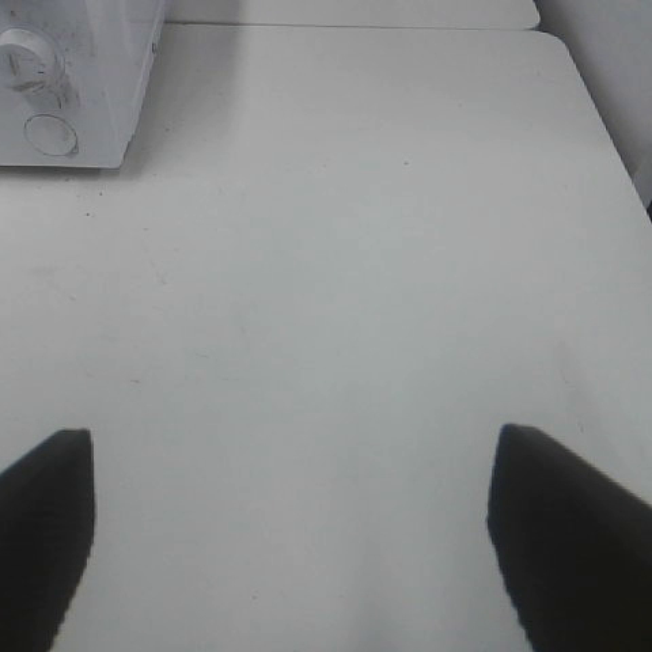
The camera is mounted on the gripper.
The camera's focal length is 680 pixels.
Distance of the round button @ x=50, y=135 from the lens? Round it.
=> 49 centimetres
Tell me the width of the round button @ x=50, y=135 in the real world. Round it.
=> 4 centimetres
